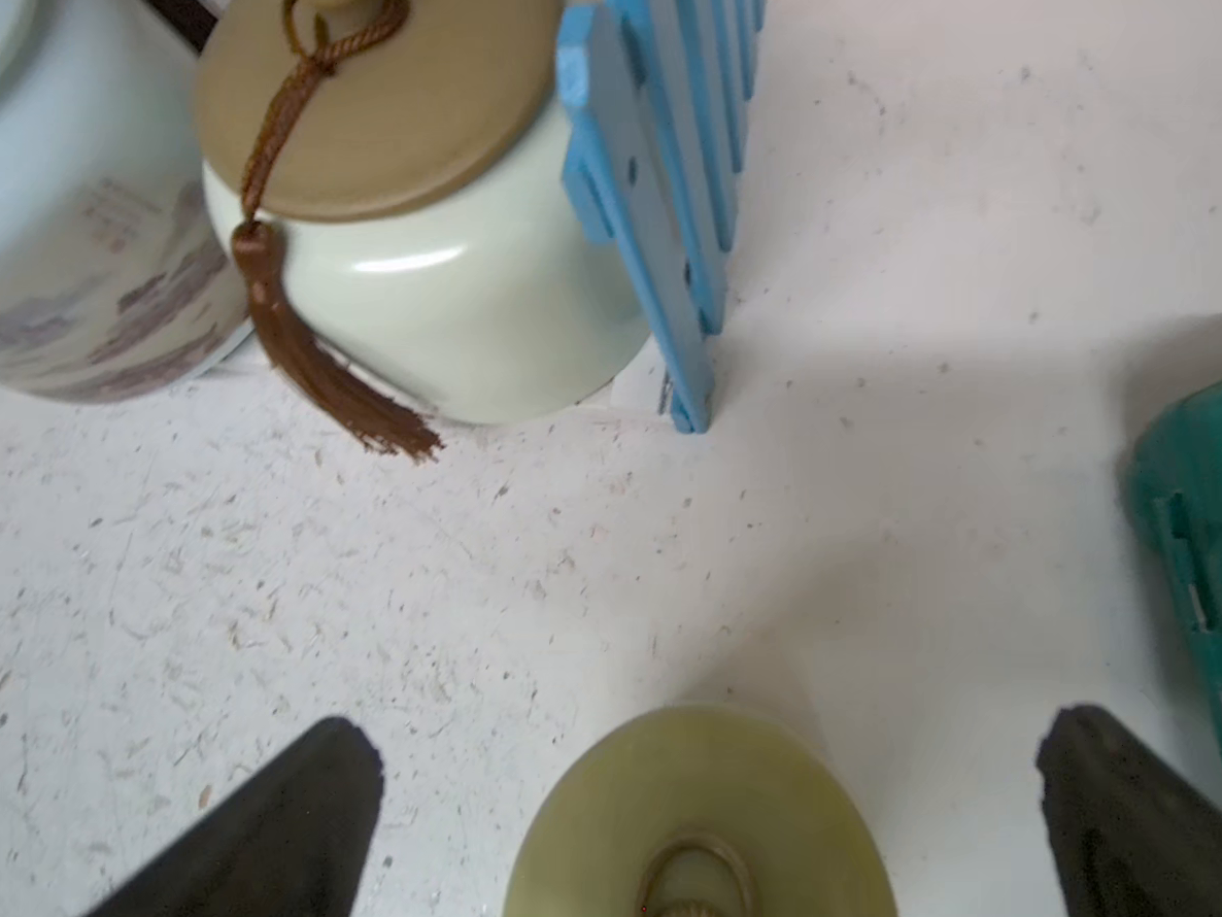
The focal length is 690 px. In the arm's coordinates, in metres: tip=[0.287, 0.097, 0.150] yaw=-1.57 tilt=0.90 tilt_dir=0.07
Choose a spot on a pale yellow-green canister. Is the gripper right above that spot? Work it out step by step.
Pale yellow-green canister: pixel (699, 852)
Where the gripper would land: (724, 744)
Offset right in the picture ≈ -0.005 m
Offset up in the picture ≈ -0.018 m
Picture right, in the arm's axes = (cos(yaw), sin(yaw)) = (cos(-1.57), sin(-1.57)) = (0.001, -1.000)
Picture up, in the arm's axes = (-sin(yaw), cos(yaw)) = (1.000, 0.001)
Move = offset right · picture right + offset up · picture up = -0.005 · (0.001, -1.000) + (-0.018) · (1.000, 0.001) = (-0.018, 0.005) m
Goal = tip + move = (0.287, 0.097) + (-0.018, 0.005) = (0.269, 0.102) m
Distance to move = √((-0.018)² + 0.005²) = 0.019 m
Lined up (within 0.02 m)? 0.019 < 0.02, so yes
